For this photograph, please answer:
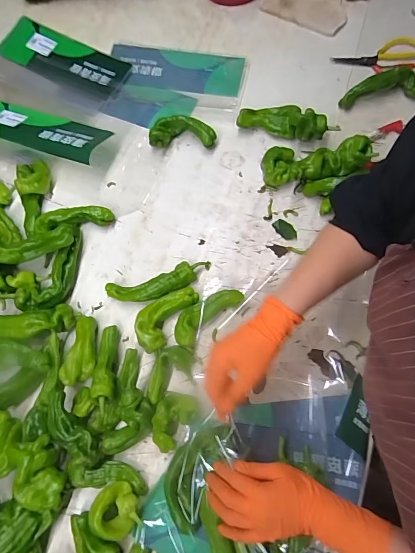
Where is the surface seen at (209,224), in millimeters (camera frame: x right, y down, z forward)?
(7, -91, 635)

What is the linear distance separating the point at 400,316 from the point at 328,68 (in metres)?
0.625

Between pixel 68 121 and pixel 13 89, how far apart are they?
0.518 ft

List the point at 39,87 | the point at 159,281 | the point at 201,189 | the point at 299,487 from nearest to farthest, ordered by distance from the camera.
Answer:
1. the point at 299,487
2. the point at 159,281
3. the point at 201,189
4. the point at 39,87

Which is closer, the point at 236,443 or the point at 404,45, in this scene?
the point at 236,443

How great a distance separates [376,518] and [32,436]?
482mm

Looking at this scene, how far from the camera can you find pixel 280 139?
666mm

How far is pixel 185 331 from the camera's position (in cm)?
53.9

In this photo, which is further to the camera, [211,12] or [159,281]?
[211,12]

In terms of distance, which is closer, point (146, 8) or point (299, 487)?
point (299, 487)

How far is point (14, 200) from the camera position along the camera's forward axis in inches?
27.02

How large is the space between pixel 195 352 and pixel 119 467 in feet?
0.671

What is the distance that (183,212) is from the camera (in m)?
0.650

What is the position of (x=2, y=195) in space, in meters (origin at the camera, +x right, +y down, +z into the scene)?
(-0.377, -0.145, 0.679)

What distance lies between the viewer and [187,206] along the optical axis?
0.655 meters

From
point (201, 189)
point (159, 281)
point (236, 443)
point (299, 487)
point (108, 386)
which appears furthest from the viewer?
point (201, 189)

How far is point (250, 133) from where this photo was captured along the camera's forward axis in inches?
26.77

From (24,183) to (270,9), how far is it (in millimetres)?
610

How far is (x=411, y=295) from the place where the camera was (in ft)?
0.860

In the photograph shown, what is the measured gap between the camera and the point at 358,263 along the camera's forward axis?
400mm

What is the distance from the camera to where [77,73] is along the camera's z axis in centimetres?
77.7

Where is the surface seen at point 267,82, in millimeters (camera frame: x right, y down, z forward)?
(124, -380, 709)

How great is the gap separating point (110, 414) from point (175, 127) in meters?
0.526
